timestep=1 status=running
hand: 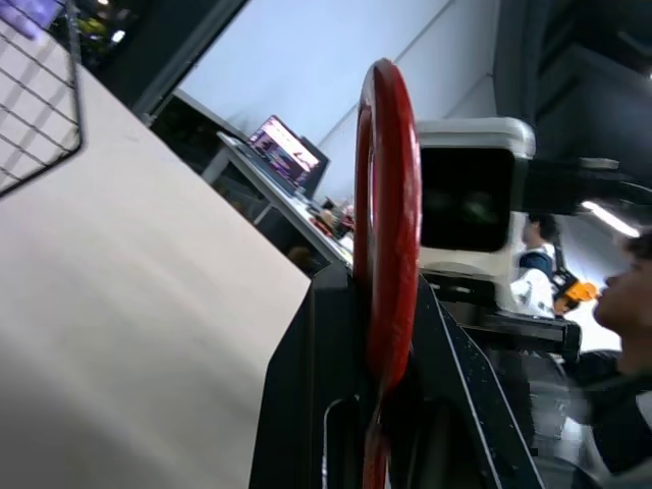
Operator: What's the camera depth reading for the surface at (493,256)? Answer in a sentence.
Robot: I'd say 15.0 cm.
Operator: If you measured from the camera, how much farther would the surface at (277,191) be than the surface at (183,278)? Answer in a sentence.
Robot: The surface at (277,191) is 92.2 cm farther back.
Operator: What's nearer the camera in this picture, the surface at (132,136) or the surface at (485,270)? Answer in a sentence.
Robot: The surface at (485,270) is closer to the camera.
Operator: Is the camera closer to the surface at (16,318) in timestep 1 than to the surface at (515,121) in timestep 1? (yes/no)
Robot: no
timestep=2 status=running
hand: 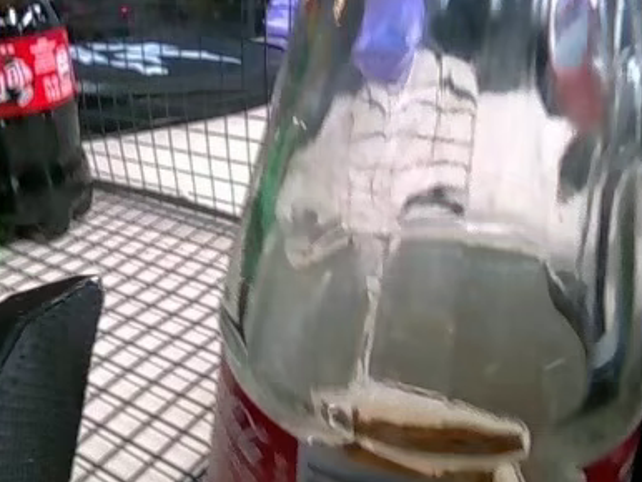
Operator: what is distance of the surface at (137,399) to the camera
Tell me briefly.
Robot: 22.0 cm from the camera.
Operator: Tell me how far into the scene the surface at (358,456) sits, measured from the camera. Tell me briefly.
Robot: About 6.4 cm.
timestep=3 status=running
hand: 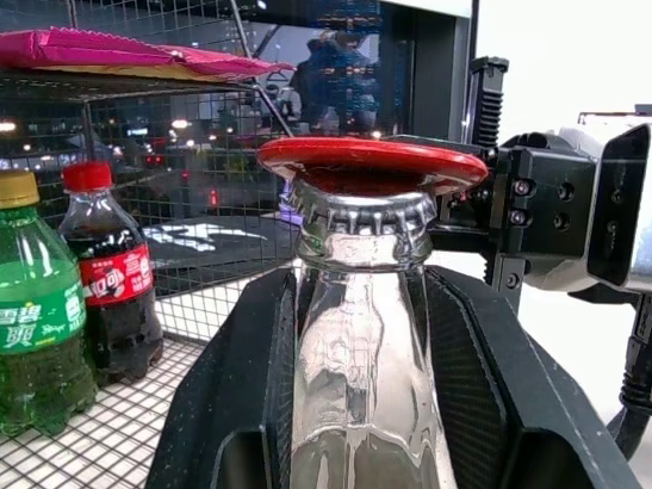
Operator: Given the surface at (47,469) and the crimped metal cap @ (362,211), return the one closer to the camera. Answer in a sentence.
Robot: The closer one is the crimped metal cap @ (362,211).
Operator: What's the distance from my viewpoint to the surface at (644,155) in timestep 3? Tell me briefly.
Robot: Close to 12.5 cm.
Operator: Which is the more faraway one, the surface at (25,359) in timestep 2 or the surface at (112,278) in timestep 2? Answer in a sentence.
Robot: The surface at (112,278) in timestep 2 is farther.
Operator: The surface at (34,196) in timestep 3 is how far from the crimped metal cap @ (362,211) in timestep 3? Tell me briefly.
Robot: Best guess: 25.3 cm.
